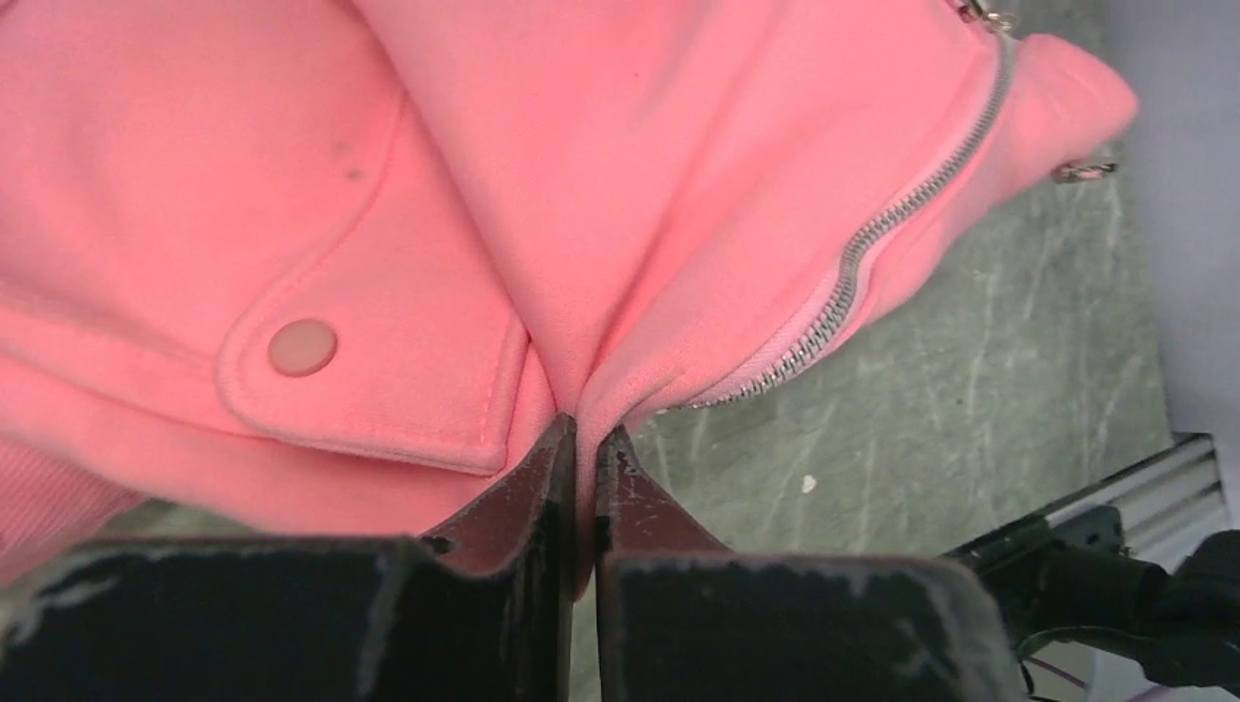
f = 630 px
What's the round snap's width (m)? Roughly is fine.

0.02 meters.

